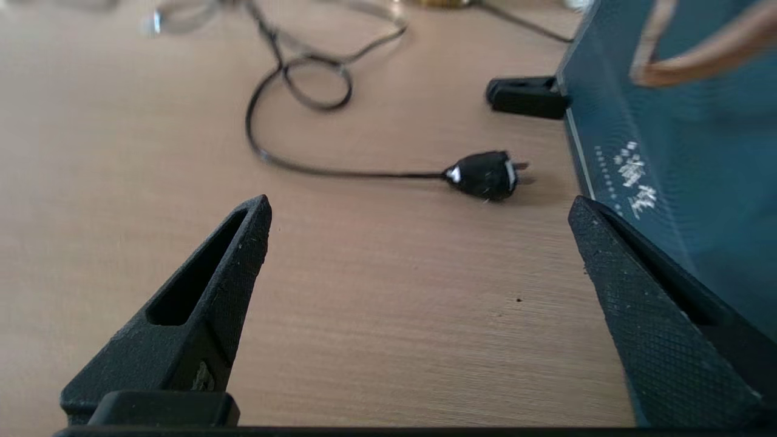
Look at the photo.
- Relative to where the black plug at pixel (484, 173) is in the frame, is the black clip at pixel (527, 96) up or down?
= up
- Is the black clip at pixel (527, 96) narrower than 5cm or not?
= yes
- Given a 2.5cm finger opening, is the black plug at pixel (484, 173) narrow enough?
= no
